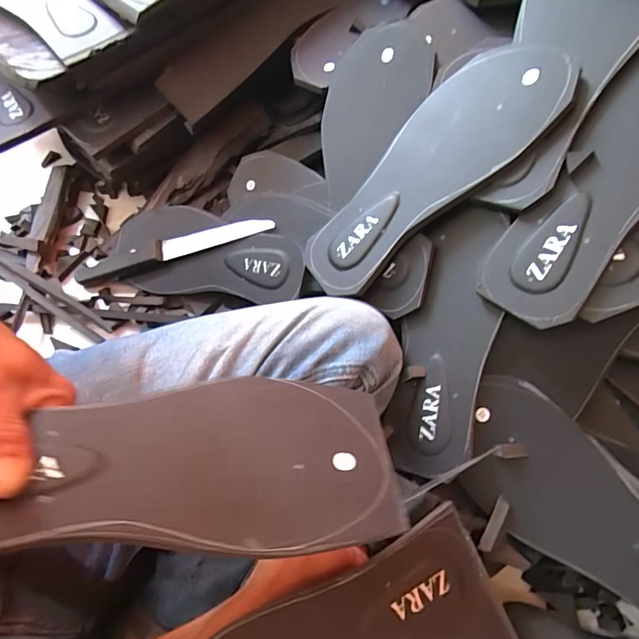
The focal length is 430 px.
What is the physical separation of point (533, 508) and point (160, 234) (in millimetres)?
458

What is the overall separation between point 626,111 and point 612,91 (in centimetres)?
1.8

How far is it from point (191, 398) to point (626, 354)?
1.064 feet

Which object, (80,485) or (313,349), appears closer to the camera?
(80,485)

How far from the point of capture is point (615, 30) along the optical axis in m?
0.306

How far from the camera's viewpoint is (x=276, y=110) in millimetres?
536

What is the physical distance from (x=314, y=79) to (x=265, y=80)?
8.0 centimetres

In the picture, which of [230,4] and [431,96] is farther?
[230,4]

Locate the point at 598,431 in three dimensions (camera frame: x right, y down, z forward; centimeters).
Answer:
(22.4, 9.0, 34.5)

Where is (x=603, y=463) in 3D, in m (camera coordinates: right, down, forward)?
(0.213, 0.108, 0.323)

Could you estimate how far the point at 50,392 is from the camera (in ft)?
0.818

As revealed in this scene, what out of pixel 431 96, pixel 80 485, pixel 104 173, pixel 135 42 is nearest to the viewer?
pixel 80 485

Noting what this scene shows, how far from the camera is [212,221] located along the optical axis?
0.476 metres

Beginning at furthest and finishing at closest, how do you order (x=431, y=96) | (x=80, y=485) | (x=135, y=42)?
(x=135, y=42), (x=431, y=96), (x=80, y=485)

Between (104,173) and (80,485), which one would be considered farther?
(104,173)

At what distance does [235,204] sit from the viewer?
0.486 m

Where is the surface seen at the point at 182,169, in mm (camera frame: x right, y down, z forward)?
(-171, -187, 537)

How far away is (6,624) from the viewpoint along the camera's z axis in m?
0.281

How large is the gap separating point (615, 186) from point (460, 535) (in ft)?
0.892

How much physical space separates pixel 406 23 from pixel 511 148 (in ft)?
0.550

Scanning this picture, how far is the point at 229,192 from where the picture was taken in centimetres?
50.8

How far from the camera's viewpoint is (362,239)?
0.384 meters

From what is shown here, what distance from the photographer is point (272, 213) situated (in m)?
0.447
